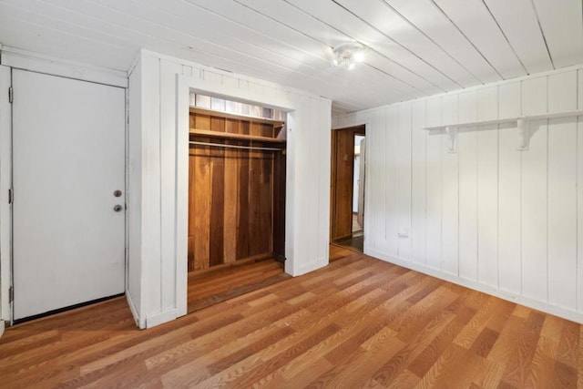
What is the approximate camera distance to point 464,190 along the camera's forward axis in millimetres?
2848

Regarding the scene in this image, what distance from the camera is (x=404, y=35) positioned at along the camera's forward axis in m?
1.73

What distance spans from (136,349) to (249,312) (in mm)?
848

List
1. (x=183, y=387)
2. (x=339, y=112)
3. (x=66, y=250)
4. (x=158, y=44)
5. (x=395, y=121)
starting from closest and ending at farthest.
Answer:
1. (x=183, y=387)
2. (x=158, y=44)
3. (x=66, y=250)
4. (x=395, y=121)
5. (x=339, y=112)

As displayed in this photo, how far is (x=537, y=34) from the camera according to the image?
171 centimetres

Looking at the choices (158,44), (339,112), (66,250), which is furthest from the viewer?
(339,112)

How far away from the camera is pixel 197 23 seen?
5.37 feet

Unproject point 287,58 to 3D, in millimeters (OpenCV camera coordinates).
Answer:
(-34, -1112, 2143)

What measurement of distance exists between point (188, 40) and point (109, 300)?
2390 millimetres

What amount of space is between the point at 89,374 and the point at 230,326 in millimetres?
876

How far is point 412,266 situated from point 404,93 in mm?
2114

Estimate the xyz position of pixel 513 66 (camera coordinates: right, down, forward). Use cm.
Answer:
(188, -108, 222)

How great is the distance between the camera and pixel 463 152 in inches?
112

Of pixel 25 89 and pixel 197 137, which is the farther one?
pixel 197 137

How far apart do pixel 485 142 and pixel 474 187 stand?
1.53 feet

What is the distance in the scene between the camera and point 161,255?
213 centimetres

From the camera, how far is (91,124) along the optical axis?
7.61 feet

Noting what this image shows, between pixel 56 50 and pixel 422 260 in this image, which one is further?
pixel 422 260

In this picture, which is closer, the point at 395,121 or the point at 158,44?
the point at 158,44

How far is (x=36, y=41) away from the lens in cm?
186

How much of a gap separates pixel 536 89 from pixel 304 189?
2.36m

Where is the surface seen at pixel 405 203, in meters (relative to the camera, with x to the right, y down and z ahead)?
(1.48, 0.12, 3.38)

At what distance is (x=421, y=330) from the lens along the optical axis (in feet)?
6.69
